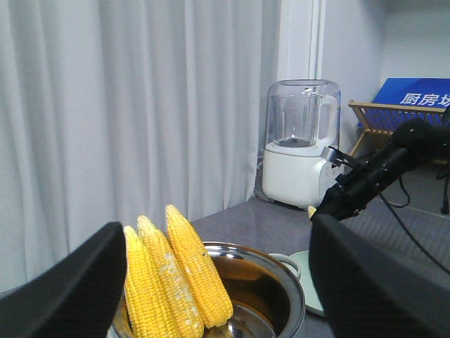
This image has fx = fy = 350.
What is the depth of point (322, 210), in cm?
64.6
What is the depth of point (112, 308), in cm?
10.6
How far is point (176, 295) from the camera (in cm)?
45.5
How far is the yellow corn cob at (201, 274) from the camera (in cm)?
49.1
